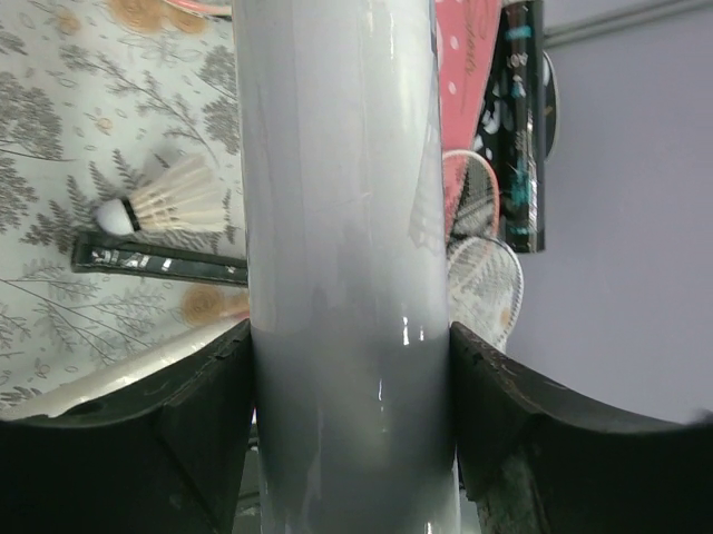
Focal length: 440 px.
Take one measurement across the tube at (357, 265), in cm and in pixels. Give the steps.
Actual span ≈ 5.5 cm
Edge pixels: (248, 272), (445, 261)
Span in the image = √((445 − 248)² + (272 − 261)²) = 197 px
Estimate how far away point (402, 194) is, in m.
0.11
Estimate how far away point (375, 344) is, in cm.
11.1
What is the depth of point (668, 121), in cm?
75.4
